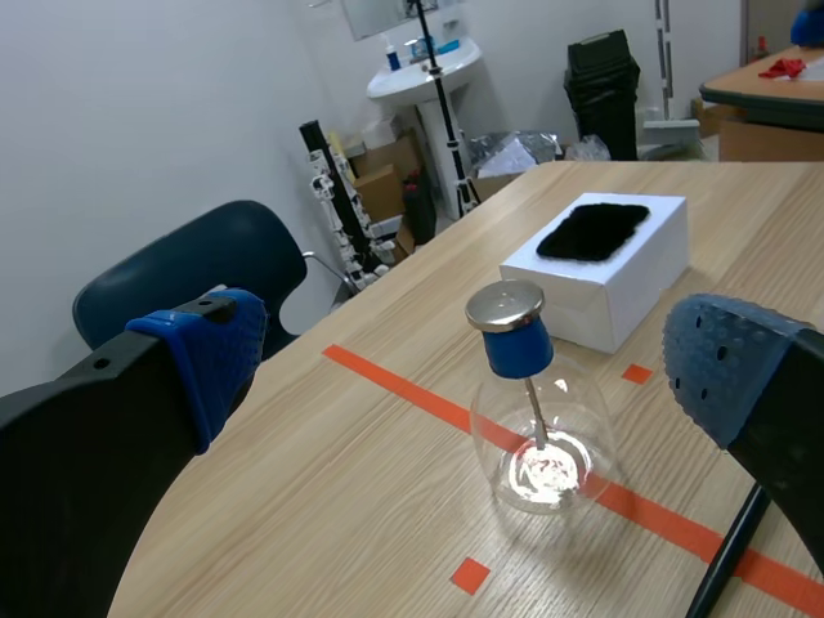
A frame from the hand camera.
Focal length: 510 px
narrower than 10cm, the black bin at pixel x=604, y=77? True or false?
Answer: False.
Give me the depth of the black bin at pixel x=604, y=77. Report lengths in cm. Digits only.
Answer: 215
